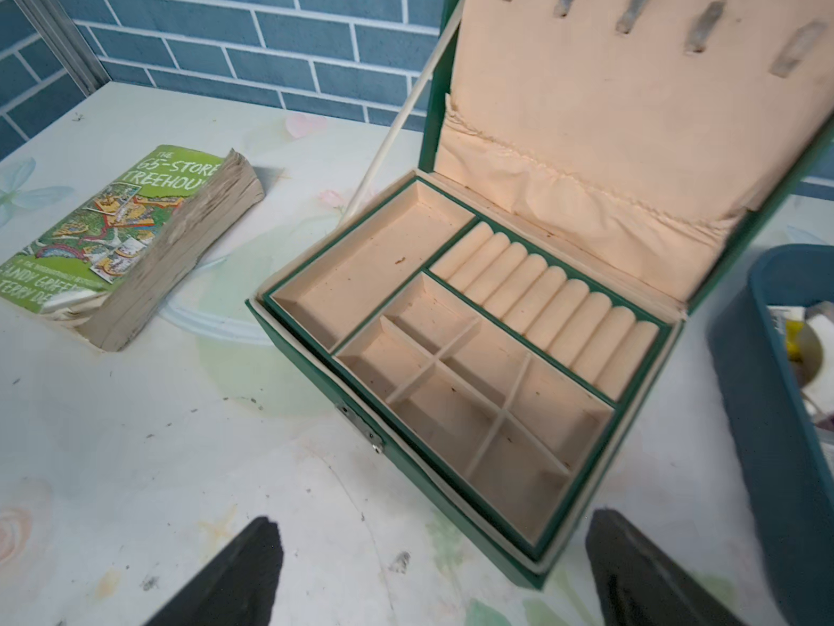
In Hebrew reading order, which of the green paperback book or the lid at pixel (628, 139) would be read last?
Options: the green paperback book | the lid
the green paperback book
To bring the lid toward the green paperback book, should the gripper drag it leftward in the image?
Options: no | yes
yes
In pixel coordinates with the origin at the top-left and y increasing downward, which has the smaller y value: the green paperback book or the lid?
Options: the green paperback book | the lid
the lid
